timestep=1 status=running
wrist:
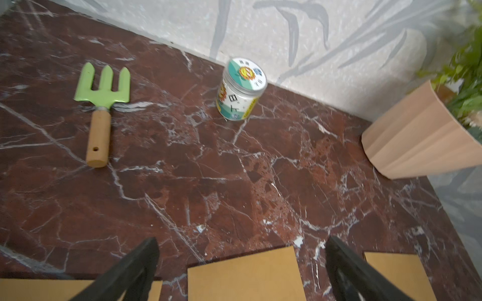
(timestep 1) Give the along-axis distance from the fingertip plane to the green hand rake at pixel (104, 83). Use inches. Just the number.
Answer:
9.5
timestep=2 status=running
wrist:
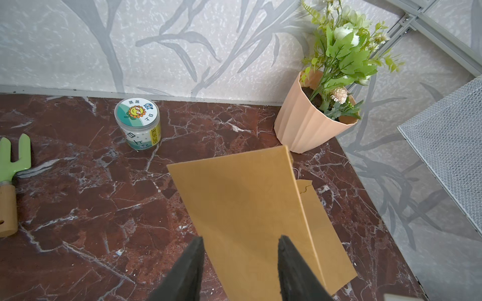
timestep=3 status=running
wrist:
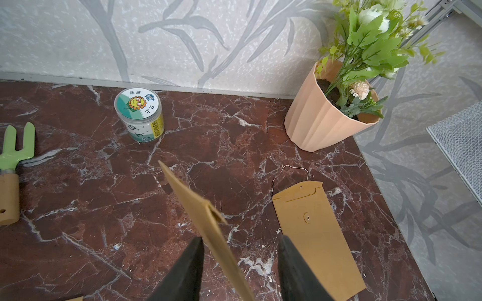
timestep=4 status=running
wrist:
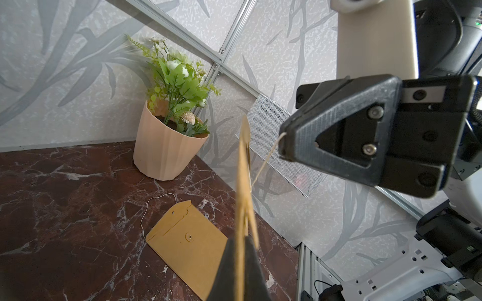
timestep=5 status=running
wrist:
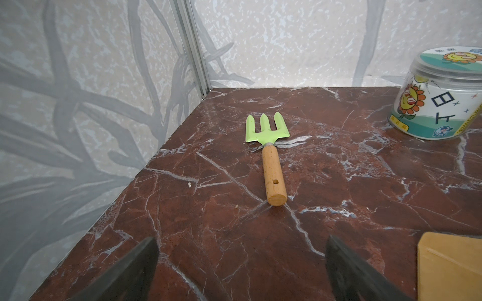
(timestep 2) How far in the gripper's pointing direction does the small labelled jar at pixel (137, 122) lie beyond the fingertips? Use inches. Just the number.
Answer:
10.8
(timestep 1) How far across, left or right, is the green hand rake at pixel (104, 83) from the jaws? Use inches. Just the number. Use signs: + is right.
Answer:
-9.1
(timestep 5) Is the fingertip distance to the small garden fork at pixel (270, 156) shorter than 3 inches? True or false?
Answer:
False.
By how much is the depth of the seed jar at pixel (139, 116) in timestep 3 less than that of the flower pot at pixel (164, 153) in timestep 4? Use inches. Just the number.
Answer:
5.4
